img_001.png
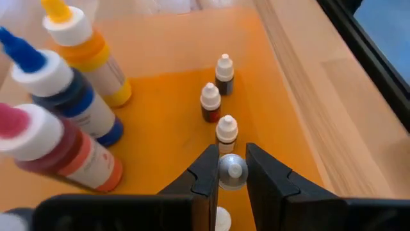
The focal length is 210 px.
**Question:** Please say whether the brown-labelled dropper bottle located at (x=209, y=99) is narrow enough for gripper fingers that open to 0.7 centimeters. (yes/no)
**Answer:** No.

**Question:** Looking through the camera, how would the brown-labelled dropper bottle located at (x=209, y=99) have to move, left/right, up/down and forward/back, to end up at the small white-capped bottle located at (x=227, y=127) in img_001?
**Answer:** Right 1.3 centimeters; down 2.3 centimeters; back 2.0 centimeters.

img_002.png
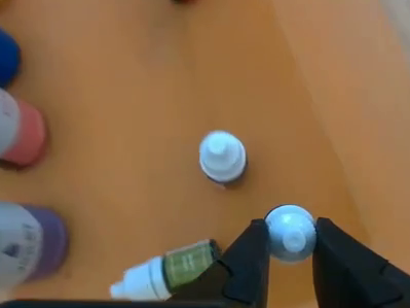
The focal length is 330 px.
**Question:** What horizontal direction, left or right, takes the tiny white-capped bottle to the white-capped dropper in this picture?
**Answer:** Right.

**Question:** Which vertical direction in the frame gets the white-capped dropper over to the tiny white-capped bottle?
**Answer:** Up.

